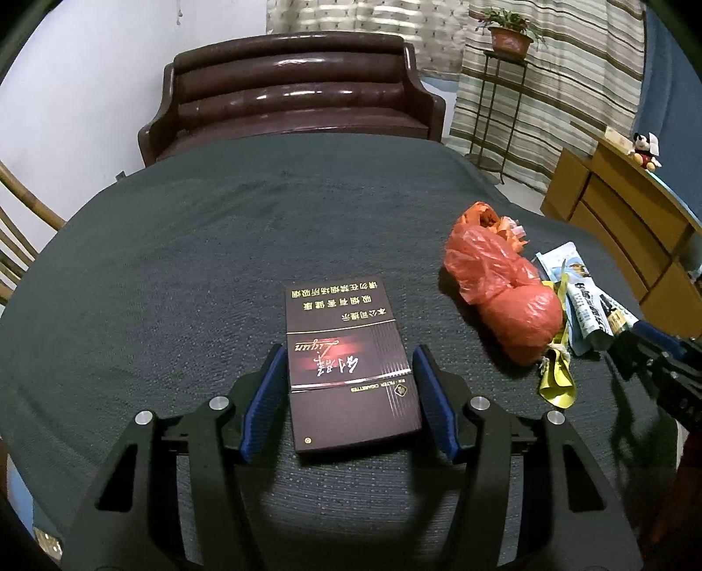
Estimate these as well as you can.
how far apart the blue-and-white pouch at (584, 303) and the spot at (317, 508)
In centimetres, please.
approx. 20.6 centimetres

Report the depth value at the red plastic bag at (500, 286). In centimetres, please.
approx. 14.0 centimetres

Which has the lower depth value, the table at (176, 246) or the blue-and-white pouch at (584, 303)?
the blue-and-white pouch

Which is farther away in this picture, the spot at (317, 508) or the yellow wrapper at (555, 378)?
the yellow wrapper at (555, 378)

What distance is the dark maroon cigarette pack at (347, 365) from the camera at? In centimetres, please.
approx. 11.5 centimetres

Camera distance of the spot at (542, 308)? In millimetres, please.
approx. 118 millimetres

